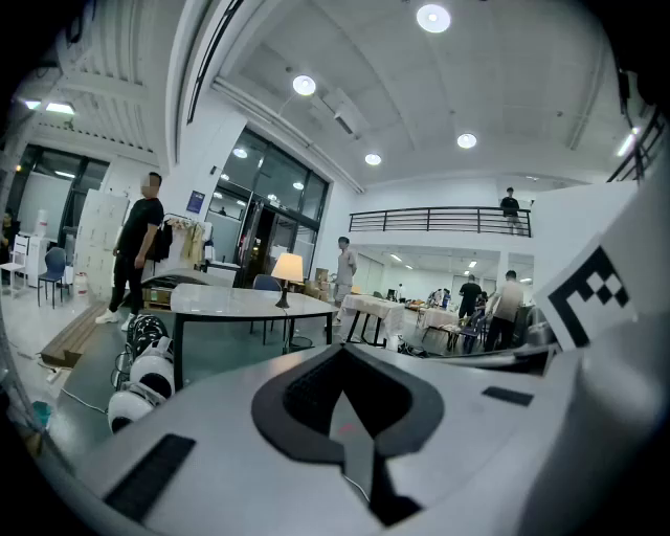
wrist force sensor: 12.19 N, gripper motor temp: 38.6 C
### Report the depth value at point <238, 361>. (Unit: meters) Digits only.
1.26

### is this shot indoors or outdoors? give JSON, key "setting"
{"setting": "indoors"}

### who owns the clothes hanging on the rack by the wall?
Can't tell from the photo.

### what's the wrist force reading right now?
The wrist force sensor reads 12.19 N.

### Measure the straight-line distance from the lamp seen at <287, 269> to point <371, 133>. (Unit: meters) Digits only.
5.07

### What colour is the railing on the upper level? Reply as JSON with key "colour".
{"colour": "black"}

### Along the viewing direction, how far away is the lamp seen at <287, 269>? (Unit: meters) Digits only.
0.97

